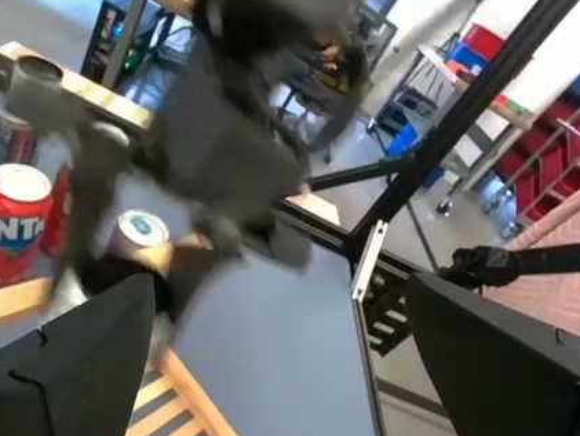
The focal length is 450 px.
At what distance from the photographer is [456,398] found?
9.1 cm

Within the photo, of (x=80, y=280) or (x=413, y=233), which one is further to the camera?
(x=413, y=233)

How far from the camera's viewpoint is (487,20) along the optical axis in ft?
14.642

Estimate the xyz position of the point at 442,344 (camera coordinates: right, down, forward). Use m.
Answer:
(0.031, 0.026, 0.094)

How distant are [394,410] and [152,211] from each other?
5.030 feet

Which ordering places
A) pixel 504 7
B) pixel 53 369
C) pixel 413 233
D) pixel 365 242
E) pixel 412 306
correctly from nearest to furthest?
1. pixel 53 369
2. pixel 412 306
3. pixel 365 242
4. pixel 413 233
5. pixel 504 7

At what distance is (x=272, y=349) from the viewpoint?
23.62 inches

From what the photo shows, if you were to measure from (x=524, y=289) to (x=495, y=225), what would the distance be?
8.666ft

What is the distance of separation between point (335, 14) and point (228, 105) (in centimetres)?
6.7

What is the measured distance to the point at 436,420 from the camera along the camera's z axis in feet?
6.343

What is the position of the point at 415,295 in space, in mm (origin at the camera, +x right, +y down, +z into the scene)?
(28, 18, 106)

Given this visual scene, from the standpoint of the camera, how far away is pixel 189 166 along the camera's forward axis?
222mm

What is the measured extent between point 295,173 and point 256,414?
1.296 feet

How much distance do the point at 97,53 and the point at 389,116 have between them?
327.2 cm

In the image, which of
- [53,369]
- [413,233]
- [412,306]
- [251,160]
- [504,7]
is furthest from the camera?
[504,7]

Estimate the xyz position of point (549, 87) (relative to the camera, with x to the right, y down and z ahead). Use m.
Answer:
(2.284, -1.162, 4.211)

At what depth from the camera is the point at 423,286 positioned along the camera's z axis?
4.04 inches

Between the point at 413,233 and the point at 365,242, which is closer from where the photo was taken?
the point at 365,242

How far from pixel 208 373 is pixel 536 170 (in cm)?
496.6

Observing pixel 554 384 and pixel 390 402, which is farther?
pixel 390 402

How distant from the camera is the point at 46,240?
0.501 m

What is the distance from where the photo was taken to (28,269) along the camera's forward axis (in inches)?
17.95

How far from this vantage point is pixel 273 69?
0.239 meters
